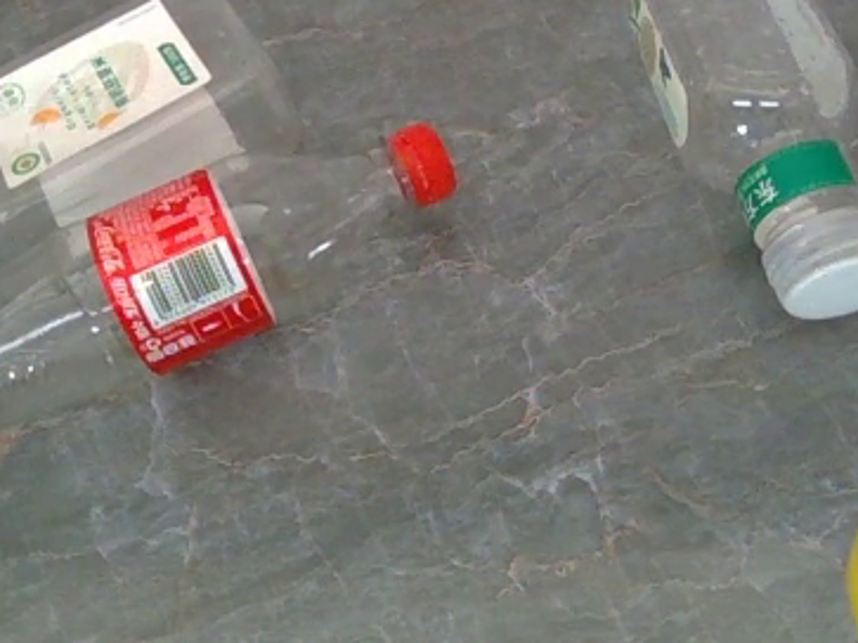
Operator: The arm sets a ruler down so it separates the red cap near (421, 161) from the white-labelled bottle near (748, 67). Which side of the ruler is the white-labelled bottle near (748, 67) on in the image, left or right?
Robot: Right
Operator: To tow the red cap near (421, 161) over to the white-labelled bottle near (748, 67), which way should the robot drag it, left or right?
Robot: Right
